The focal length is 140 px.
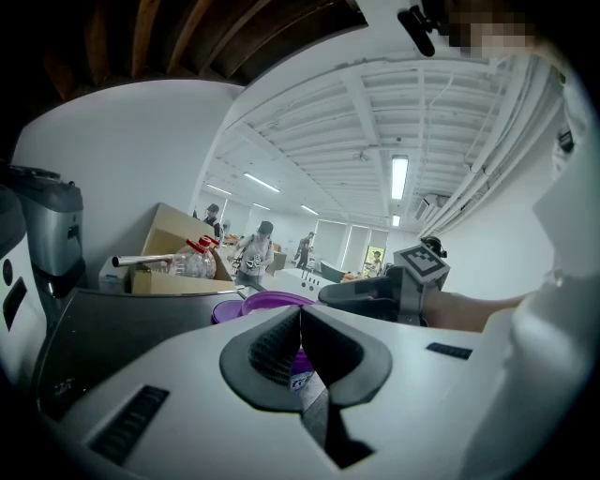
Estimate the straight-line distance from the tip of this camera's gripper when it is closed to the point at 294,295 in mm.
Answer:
205

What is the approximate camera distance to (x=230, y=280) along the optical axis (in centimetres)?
82.4

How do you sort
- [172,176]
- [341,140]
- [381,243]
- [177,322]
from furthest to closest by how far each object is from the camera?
[381,243] > [341,140] > [172,176] > [177,322]

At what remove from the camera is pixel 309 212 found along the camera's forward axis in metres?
4.766

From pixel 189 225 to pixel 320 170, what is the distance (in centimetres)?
261.4

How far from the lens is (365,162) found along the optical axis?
2.106m

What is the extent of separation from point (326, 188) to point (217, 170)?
3304mm

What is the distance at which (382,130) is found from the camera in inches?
52.03

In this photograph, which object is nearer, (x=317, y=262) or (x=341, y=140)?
(x=341, y=140)

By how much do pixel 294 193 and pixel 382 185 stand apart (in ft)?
8.693

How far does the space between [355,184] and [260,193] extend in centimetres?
323.4

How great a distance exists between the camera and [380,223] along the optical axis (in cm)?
423.6

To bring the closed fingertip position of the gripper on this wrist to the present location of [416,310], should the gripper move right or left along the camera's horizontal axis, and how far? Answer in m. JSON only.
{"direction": "right", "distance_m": 0.128}

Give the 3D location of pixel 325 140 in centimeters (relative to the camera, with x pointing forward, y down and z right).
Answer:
(185.5, -144.6, 40.5)

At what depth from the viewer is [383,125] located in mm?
1232

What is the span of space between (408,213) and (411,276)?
13.750ft

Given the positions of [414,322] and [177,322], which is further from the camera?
[177,322]

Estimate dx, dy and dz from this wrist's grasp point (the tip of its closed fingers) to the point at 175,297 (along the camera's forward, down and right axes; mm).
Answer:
(241, 142, -402)

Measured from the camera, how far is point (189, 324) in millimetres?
277

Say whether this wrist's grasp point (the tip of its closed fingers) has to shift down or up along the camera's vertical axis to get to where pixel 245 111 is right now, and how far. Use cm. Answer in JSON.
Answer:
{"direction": "up", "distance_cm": 149.0}

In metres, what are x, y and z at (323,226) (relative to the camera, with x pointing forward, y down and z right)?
(4.764, -0.364, 0.861)

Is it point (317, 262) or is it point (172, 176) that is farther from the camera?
point (317, 262)

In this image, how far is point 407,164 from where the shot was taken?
127.3cm

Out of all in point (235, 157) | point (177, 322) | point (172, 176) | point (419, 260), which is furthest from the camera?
point (235, 157)

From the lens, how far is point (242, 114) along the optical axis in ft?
4.271

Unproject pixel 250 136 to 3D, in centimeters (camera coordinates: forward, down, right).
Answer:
(188.8, -157.9, -74.7)

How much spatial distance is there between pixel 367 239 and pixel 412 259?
15.537 feet
